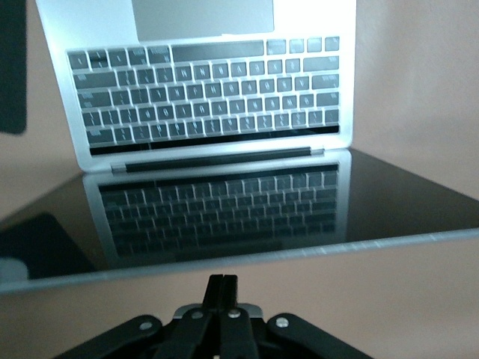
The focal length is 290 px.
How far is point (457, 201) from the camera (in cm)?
17.9
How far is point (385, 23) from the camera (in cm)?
30.2
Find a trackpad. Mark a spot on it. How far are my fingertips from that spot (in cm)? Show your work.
Where the fingertips would meet: pixel (223, 292), depth ≈ 16.4 cm
Trackpad: pixel (165, 19), depth ≈ 27.6 cm
Forward = object depth - fingertip depth = 27.6 - 16.4 = 11.2 cm
Right of the fingertips ≈ -6.3 cm
Down from the fingertips ≈ -21.9 cm
Total distance = √(forward² + right² + down²) = √(11.2² + (-6.3)² + (-21.9)²) = 25.4 cm
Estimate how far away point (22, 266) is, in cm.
15.2
